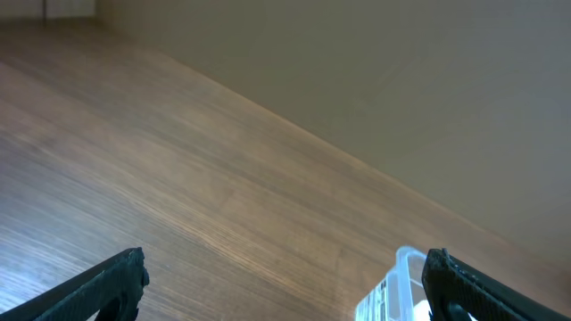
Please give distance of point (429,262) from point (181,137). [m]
Roughly 0.41 m.
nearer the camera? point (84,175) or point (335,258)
Looks like point (84,175).
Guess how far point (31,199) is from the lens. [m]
About 0.27 m from the camera.
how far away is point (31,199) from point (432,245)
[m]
Estimated: 0.55 m.
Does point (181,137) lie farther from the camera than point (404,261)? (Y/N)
Y
